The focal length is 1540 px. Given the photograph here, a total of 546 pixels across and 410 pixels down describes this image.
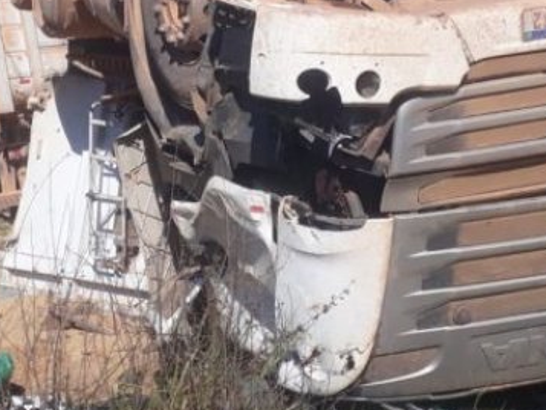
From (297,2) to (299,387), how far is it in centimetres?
117

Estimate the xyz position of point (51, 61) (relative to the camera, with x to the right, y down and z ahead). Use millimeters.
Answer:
(-1506, -971, 10417)

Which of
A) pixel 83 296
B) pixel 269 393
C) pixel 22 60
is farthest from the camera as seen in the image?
pixel 22 60

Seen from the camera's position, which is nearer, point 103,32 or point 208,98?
point 208,98

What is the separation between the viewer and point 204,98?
5353mm

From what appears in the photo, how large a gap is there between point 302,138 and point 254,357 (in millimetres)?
701

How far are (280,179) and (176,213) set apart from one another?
0.69 m

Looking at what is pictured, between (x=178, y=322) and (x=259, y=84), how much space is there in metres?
0.76

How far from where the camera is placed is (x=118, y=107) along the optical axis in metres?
7.84

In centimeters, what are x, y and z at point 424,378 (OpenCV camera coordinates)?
(45, 52, 468)

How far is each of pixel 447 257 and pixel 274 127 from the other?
0.73 metres

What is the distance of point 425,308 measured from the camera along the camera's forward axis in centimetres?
462

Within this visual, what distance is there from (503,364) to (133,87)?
331 centimetres

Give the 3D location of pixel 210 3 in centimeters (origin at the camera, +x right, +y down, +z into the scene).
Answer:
(-21, -69, 524)

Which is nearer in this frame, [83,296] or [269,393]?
[269,393]

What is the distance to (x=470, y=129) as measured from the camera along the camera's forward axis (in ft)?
15.1

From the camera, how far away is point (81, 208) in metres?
8.27

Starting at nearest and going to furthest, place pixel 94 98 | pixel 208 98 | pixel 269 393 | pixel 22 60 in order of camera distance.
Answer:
pixel 269 393, pixel 208 98, pixel 94 98, pixel 22 60

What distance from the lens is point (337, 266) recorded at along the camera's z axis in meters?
4.57

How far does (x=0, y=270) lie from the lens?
853cm

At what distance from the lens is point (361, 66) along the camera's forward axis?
4.56 m

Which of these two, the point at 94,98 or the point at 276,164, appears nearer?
the point at 276,164

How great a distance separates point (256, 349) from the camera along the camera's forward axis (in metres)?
4.72
